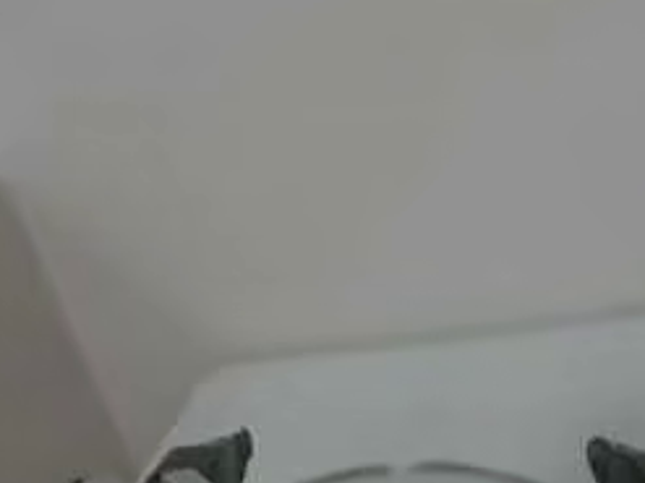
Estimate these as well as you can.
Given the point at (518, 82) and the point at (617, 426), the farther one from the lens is the point at (518, 82).
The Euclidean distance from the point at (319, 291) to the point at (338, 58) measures 20.1 centimetres.
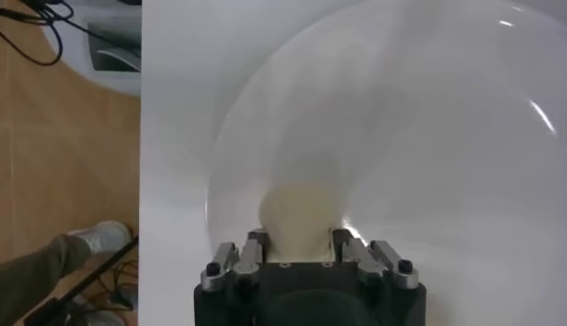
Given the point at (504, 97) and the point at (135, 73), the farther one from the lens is the point at (135, 73).
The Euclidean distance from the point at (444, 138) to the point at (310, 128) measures 9.9 centimetres.
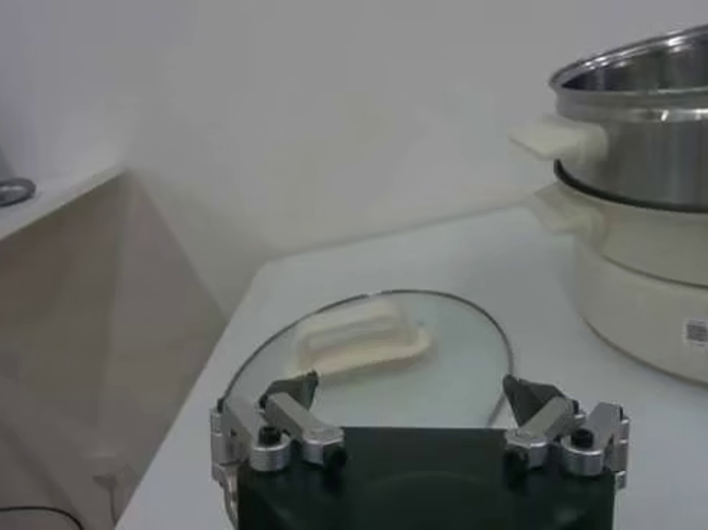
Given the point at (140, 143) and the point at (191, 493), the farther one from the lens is the point at (140, 143).
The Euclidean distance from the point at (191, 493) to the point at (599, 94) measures 42.7 centimetres.
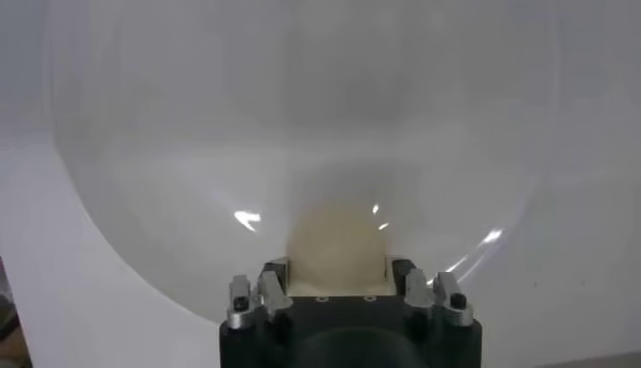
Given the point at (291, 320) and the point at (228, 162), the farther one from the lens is the point at (228, 162).
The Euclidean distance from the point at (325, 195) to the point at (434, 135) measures 8.6 centimetres.
